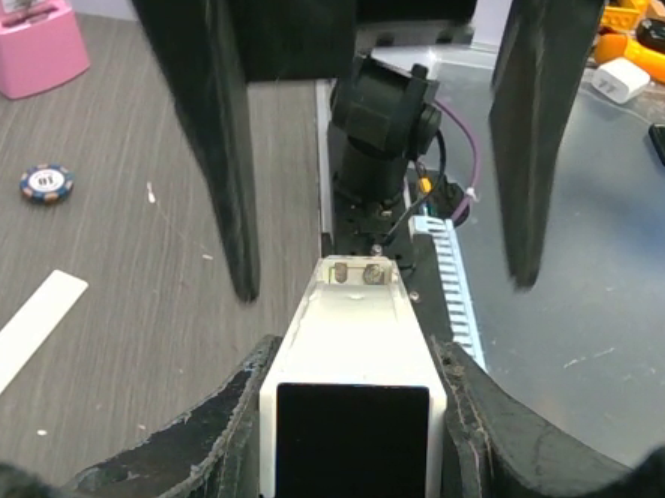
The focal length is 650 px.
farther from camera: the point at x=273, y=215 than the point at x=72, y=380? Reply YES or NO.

YES.

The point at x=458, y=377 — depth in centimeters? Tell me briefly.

Roughly 11.2cm.

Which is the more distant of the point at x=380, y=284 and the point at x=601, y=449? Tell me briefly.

The point at x=601, y=449 is the farther one.

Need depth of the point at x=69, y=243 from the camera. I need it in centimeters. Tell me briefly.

It's about 53.9cm away.

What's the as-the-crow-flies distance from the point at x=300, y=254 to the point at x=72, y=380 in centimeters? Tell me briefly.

Estimated: 20.9cm.

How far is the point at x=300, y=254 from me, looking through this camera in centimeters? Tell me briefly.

Roughly 57.2cm.

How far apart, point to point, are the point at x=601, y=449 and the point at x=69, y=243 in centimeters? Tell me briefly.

Somewhere around 45.2cm.

